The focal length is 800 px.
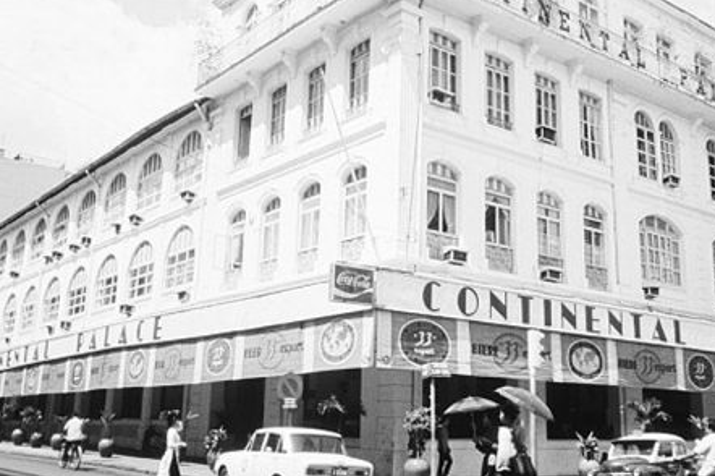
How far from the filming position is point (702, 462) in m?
11.4

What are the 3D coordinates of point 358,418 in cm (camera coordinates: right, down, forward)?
(3, 459, 2059)

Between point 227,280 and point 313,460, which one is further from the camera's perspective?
point 227,280

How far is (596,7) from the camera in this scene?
2496 centimetres

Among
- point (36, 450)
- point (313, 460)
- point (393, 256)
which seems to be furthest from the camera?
point (36, 450)

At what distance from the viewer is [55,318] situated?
38.2 metres

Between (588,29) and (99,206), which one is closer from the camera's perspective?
(588,29)

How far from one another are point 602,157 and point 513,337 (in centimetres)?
725

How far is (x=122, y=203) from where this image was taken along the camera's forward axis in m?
34.1

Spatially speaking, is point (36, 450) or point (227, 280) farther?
point (36, 450)

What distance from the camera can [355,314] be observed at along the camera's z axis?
18.4 metres

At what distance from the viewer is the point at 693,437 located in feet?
82.1

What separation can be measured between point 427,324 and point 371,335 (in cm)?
151

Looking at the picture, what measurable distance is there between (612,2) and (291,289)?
1420 centimetres

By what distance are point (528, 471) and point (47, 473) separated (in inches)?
561

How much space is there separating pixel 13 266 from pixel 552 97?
33.7 metres

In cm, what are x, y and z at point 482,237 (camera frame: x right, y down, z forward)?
(322, -2, 2048)

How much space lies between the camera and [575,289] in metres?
21.9

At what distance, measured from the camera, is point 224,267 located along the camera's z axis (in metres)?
25.5

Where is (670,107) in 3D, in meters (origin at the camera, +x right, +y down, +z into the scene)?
(10.44, -4.34, 26.16)

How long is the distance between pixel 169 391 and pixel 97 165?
454 inches

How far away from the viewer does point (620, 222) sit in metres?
23.5

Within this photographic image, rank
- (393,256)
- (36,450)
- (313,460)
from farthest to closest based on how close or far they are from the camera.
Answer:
(36,450) → (393,256) → (313,460)
